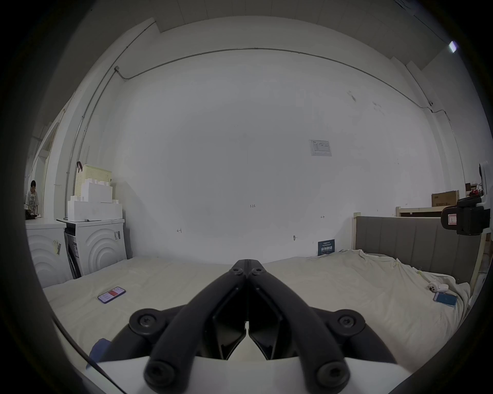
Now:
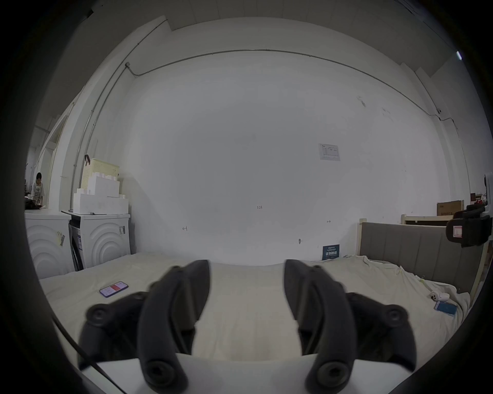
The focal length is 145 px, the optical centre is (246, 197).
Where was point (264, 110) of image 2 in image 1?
[254, 109]
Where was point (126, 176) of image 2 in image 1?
[118, 180]
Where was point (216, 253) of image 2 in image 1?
[212, 254]
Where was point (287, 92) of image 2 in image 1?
[276, 89]
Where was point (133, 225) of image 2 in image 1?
[128, 229]
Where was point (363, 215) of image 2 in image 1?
[357, 210]
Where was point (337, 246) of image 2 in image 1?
[332, 241]
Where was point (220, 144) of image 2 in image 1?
[210, 144]
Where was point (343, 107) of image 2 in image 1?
[333, 103]
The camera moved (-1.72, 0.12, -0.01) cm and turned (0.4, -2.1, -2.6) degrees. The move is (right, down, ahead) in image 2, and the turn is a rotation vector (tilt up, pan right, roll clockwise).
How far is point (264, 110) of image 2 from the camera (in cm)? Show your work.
Same point in image 1: (254, 109)
Lens distortion: too large to triangulate
Estimated depth ~ 124.8 cm
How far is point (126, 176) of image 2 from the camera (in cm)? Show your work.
Same point in image 1: (118, 180)
Lens distortion: too large to triangulate
Estimated depth ~ 126.4 cm
